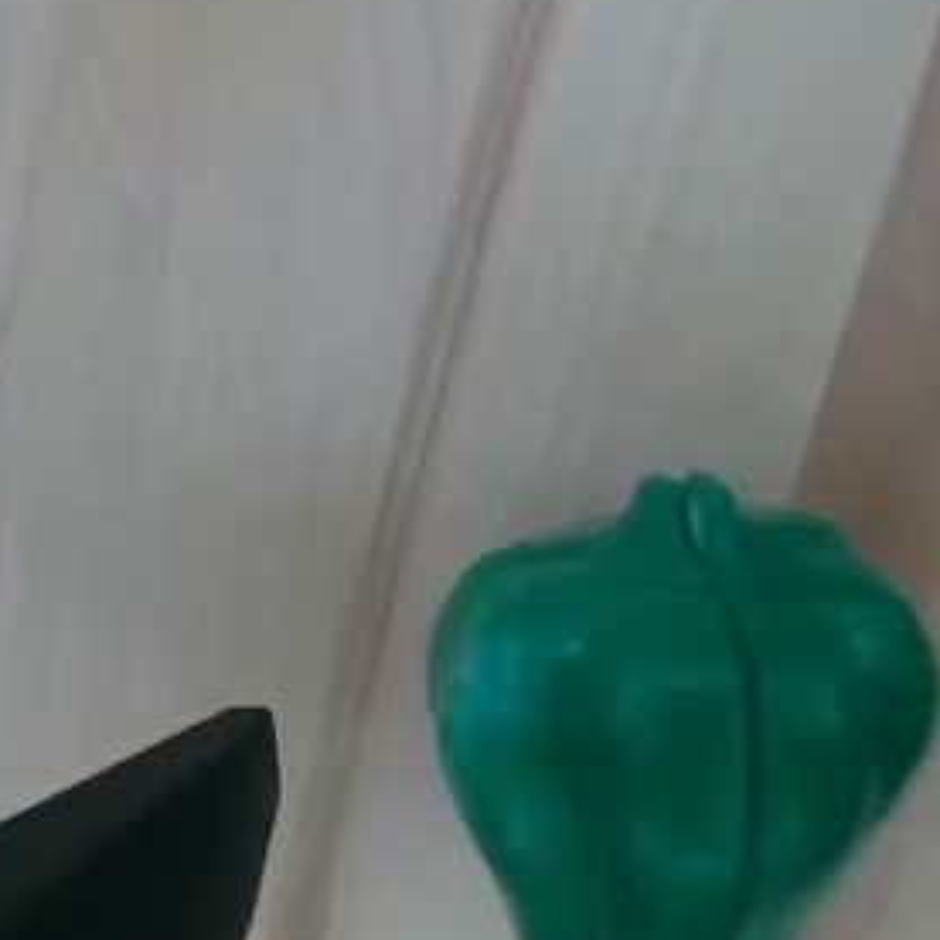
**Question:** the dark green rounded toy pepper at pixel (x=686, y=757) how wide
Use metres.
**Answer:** 0.052 m.

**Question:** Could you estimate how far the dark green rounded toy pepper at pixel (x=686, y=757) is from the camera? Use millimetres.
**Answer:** 111 mm.

